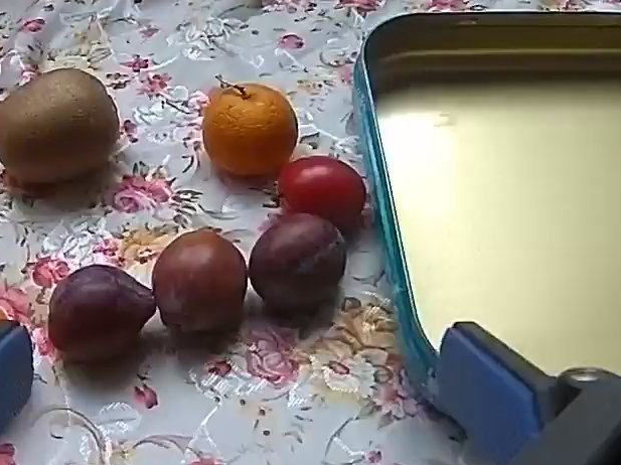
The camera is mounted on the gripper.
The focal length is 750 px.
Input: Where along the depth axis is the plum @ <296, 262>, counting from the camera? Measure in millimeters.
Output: 275mm
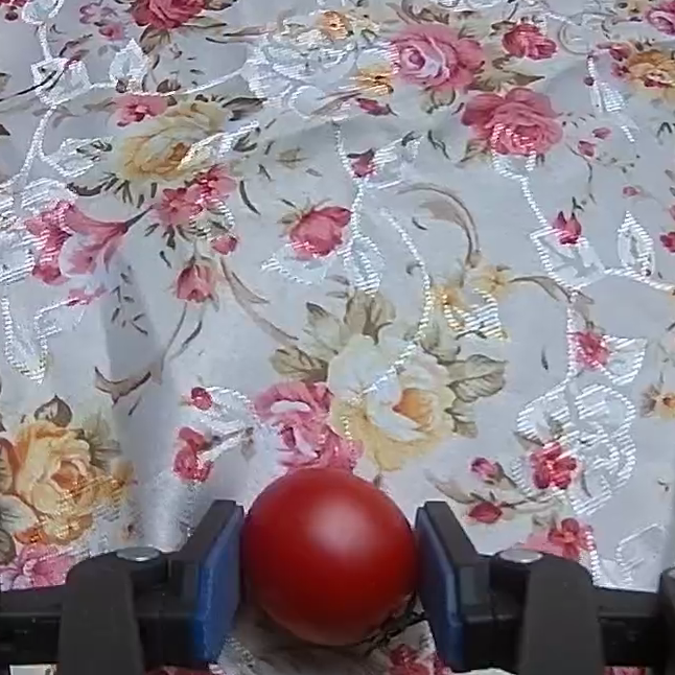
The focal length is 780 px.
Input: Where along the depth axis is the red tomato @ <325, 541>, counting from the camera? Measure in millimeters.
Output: 130mm
